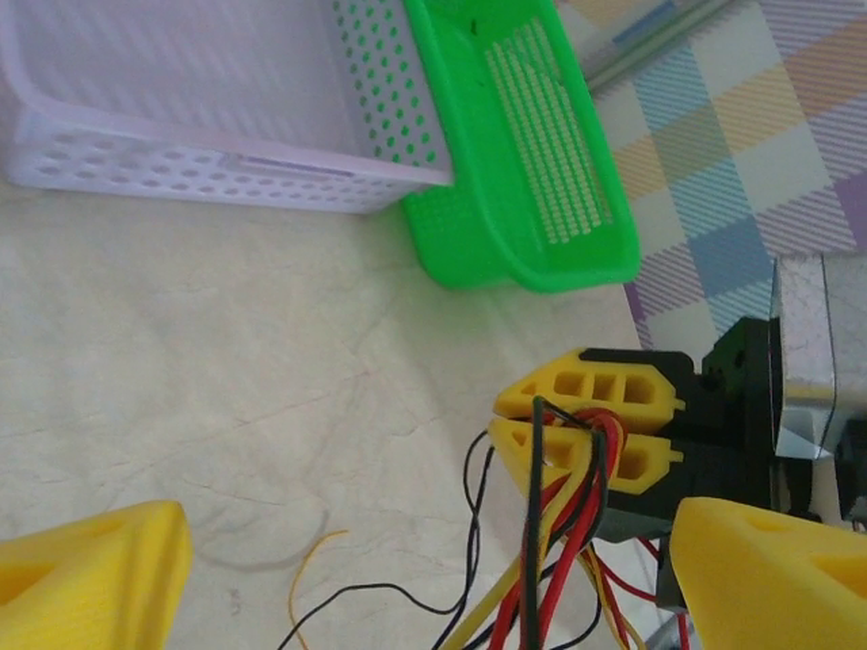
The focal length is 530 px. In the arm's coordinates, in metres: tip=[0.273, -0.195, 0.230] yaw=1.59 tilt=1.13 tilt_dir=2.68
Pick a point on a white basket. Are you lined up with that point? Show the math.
White basket: pixel (260, 102)
Spot straight below the gripper: (81, 570)
Error right in the picture ≈ 0.030 m
Error up in the picture ≈ 0.298 m
Picture right, in the arm's axes = (cos(yaw), sin(yaw)) = (cos(1.59), sin(1.59)) = (-0.019, 1.000)
Picture up, in the arm's axes = (-sin(yaw), cos(yaw)) = (-1.000, -0.019)
Move = error right × picture right + error up × picture up = 0.030 × (-0.019, 1.000) + 0.298 × (-1.000, -0.019) = (-0.299, 0.024) m
New position = tip + move = (0.273, -0.195) + (-0.299, 0.024) = (-0.026, -0.171) m
Distance to move = √((-0.299)² + 0.024²) = 0.300 m
Lined up (within 0.02 m)? 0.300 ≥ 0.02, so no
